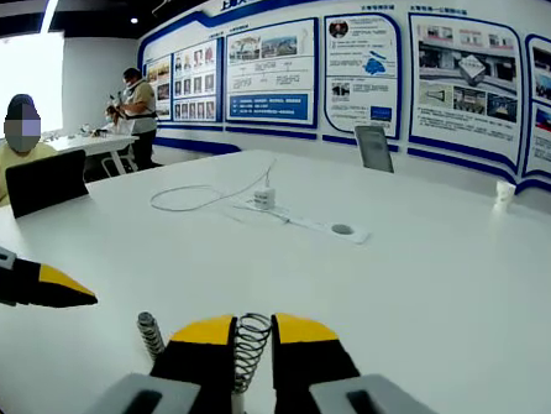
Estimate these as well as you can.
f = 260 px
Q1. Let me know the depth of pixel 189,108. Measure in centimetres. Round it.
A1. The depth is 325 centimetres.

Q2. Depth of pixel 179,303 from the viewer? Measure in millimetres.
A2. Estimated at 252 millimetres.

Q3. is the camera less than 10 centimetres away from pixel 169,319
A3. no

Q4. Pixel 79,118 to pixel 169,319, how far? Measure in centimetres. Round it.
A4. 471 centimetres

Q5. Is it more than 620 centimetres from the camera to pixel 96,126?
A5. no

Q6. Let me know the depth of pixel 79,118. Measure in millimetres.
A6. Around 3290 millimetres.

